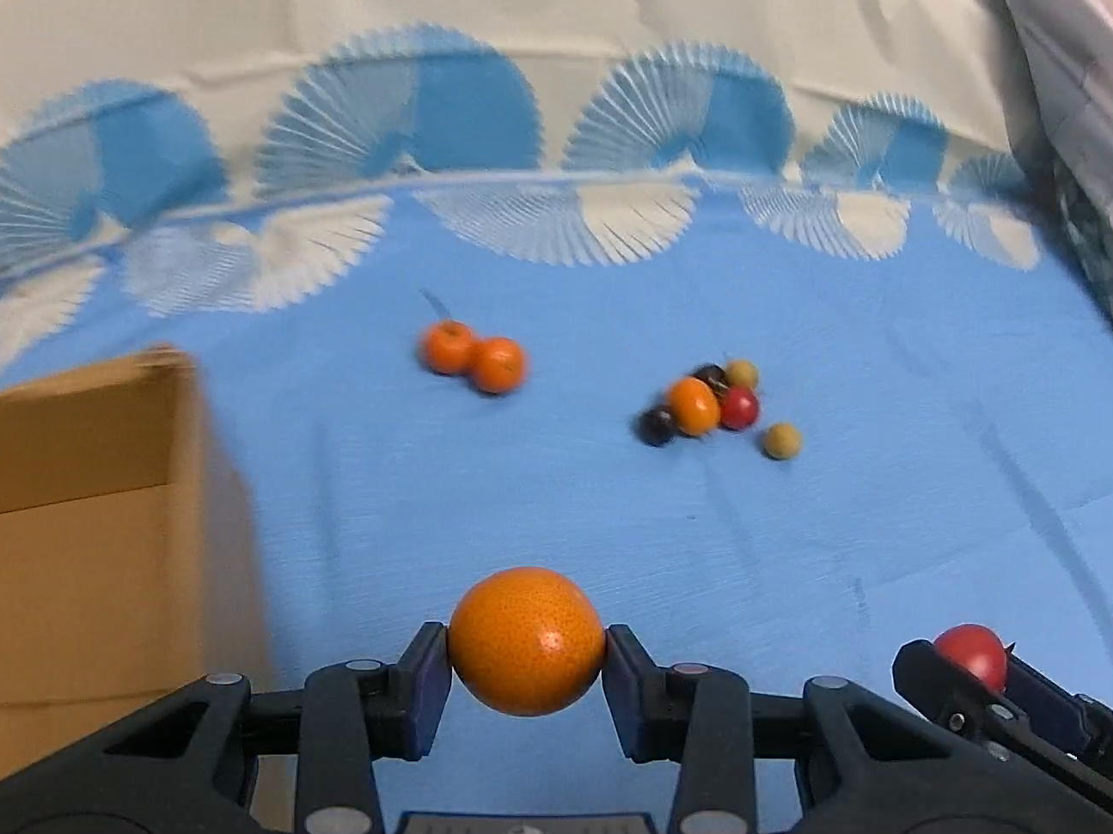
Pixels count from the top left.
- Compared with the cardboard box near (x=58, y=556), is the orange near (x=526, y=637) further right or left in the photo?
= right
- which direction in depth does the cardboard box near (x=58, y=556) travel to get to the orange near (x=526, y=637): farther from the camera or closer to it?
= closer
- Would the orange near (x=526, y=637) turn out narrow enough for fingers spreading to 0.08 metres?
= yes
